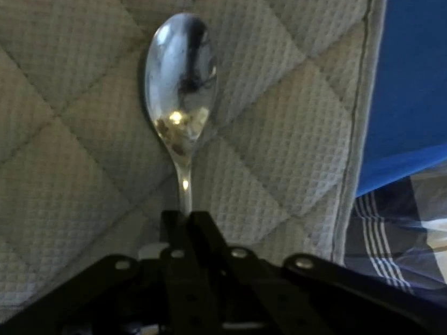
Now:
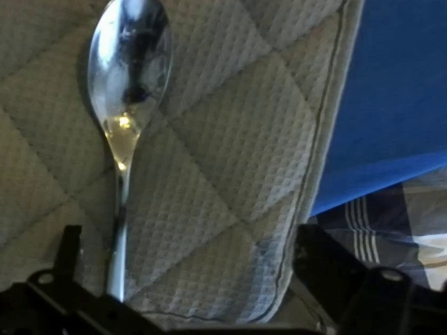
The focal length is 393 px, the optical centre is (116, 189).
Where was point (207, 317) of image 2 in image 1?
hidden
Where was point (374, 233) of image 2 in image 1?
[383, 220]
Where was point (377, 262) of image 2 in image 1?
[386, 248]
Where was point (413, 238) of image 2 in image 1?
[422, 223]
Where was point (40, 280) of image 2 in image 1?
on the gripper
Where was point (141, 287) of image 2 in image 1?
hidden
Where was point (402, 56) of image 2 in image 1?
[411, 53]
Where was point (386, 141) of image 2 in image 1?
[398, 135]
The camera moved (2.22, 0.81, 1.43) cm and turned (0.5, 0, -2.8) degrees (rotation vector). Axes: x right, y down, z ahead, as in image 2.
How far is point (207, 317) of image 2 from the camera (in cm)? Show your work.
In image 1: hidden, so can't triangulate
Depth: about 17.5 cm
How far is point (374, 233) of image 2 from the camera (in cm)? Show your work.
In image 1: (383, 220)
Lens distortion: small
Without the rotation = (383, 220) rotated by (-0.5, 0, 2.8) degrees = (381, 236)
Shift in x = 381 - 374 = 7 px, too small to triangulate
Depth: about 67.8 cm
